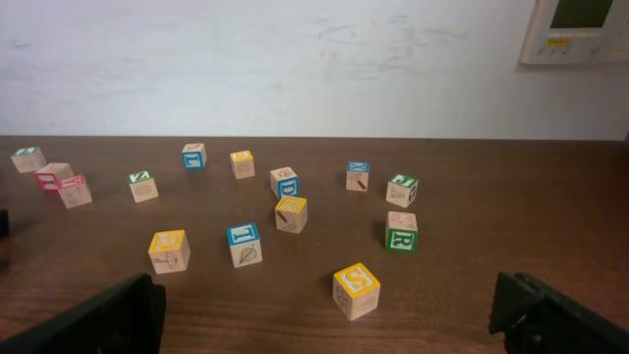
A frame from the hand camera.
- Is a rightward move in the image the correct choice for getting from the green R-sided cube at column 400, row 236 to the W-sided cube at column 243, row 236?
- No.
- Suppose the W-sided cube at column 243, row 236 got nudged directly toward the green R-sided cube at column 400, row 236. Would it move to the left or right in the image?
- Right.
